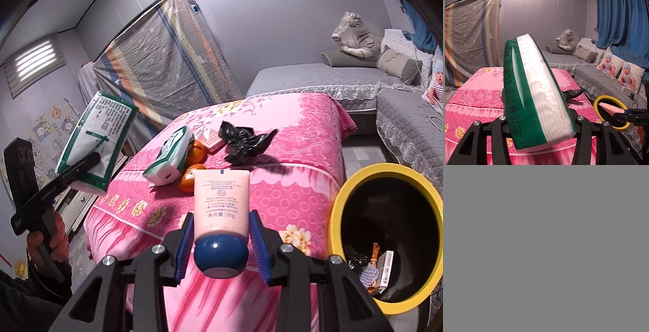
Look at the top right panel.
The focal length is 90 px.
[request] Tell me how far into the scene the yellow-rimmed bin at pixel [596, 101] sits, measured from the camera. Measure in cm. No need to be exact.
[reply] 45
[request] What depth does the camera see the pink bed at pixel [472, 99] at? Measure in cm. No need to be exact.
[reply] 31
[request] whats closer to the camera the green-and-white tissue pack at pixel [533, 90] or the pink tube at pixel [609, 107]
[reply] green-and-white tissue pack
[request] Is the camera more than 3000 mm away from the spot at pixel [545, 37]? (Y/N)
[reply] N
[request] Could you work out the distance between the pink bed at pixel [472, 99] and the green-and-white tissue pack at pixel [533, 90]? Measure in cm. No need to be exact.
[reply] 41
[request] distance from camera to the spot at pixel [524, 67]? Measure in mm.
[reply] 92
